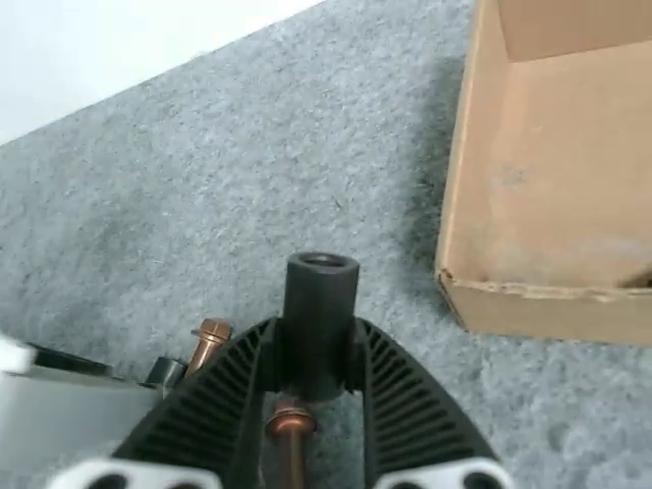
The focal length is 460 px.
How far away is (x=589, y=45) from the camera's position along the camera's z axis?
0.741 ft

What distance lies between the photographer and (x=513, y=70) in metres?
0.242

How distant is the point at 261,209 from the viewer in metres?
0.265

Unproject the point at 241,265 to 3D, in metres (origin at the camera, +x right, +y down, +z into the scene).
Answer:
(-0.052, 0.011, 0.247)

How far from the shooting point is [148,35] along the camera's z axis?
0.388 m

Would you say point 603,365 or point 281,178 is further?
point 281,178

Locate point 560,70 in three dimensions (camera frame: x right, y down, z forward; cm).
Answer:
(11.1, -8.7, 23.0)

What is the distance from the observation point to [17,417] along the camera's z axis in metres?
0.116

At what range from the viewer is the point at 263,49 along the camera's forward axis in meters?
0.364

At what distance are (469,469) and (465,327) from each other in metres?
0.106

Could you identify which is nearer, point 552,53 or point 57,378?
point 57,378

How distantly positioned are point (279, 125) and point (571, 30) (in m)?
0.172

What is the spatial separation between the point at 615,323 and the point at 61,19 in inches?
17.33

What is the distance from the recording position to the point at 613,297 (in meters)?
0.125

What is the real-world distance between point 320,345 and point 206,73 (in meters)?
0.327

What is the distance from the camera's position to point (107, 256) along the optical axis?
30.2 cm

